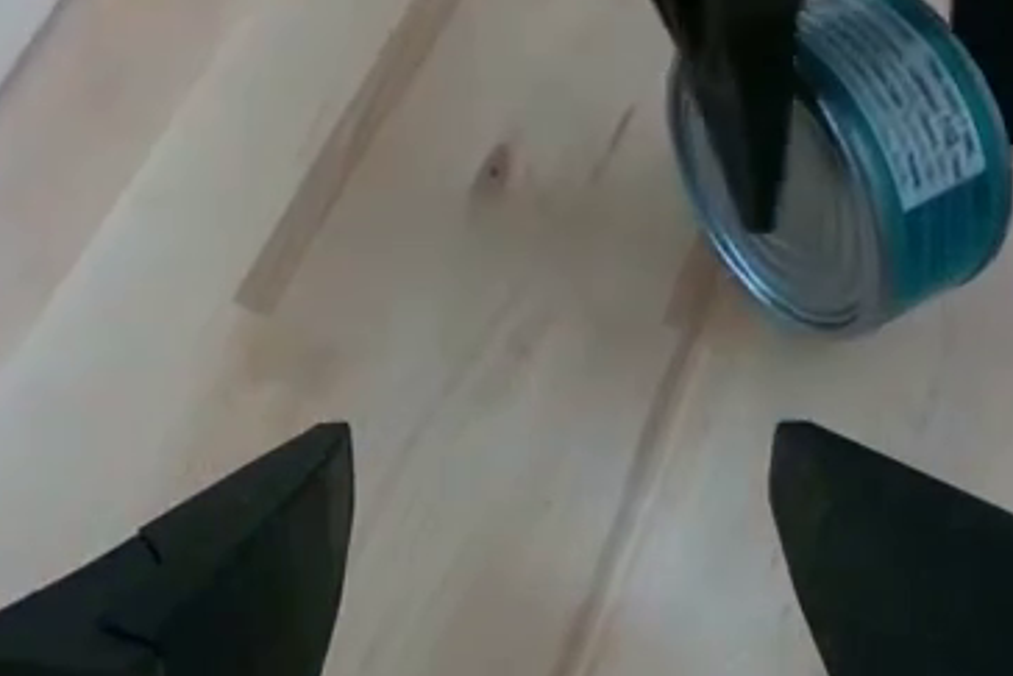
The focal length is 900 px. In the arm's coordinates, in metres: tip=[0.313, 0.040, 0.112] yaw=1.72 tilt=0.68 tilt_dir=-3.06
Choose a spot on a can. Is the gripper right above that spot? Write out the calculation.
Can: pixel (886, 235)
Spot straight below the gripper: (504, 534)
Gap right in the image: about 0.073 m
Gap up in the image: about 0.054 m
Image right, in the arm's axes = (cos(yaw), sin(yaw)) = (cos(1.72), sin(1.72)) = (-0.149, 0.989)
Image up, in the arm's axes = (-sin(yaw), cos(yaw)) = (-0.989, -0.149)
Move = gap right * image right + gap up * image up = 0.073 * (-0.149, 0.989) + 0.054 * (-0.989, -0.149) = (-0.064, 0.064) m
Goal = tip + move = (0.313, 0.040) + (-0.064, 0.064) = (0.249, 0.104) m
Length of the move = sqrt((-0.064)^2 + 0.064^2) = 0.091 m
Lined up (within 0.02 m)? 0.091 >= 0.02, so no
